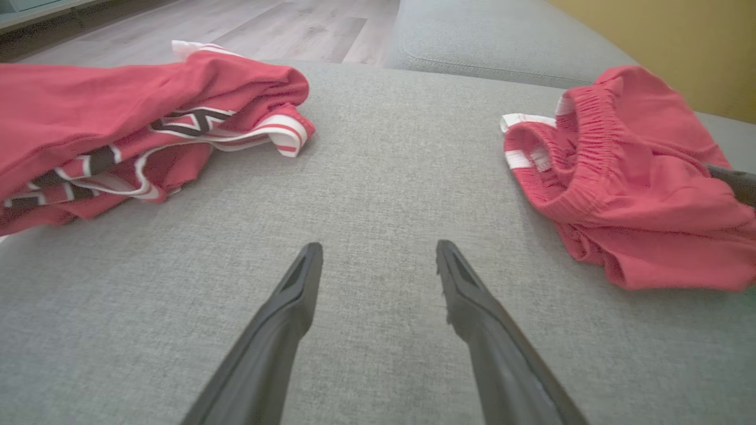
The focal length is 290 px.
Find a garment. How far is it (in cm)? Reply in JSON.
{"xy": [652, 220], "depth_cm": 14.1}
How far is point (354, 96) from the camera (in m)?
0.295
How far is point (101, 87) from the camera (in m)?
0.158
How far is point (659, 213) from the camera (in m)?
0.139
